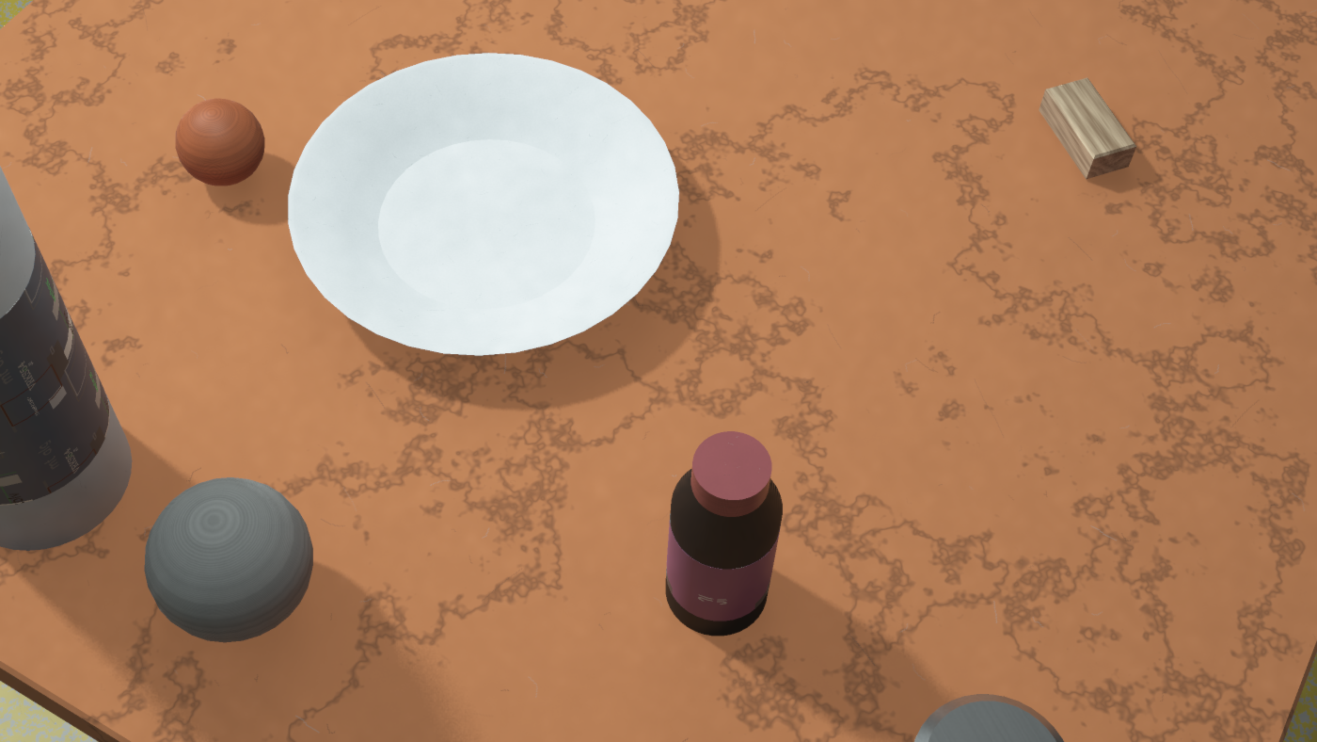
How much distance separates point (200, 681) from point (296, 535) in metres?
0.077

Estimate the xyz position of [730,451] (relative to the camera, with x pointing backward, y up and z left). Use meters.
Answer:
(-0.622, -0.030, -0.027)

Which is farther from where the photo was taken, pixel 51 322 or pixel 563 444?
pixel 563 444

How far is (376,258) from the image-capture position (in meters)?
0.792

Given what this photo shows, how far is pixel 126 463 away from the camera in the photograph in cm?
72.2

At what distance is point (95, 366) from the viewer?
0.760 meters

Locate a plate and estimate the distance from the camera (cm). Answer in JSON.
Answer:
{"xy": [483, 203], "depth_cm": 81.5}

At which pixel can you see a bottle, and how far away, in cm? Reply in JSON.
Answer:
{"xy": [722, 536], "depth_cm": 62.8}

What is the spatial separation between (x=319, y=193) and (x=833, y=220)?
253 mm

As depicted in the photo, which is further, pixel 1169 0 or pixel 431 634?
pixel 1169 0

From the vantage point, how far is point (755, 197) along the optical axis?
2.713 feet

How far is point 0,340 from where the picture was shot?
0.598m

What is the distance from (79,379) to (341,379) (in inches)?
5.23

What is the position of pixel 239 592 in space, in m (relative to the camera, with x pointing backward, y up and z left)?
(-0.640, -0.086, 0.163)

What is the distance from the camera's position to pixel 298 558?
2.157 feet

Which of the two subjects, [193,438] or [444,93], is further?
[444,93]

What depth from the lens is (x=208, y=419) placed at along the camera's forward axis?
2.447ft

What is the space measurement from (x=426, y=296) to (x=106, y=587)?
197mm

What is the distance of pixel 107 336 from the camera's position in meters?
0.769
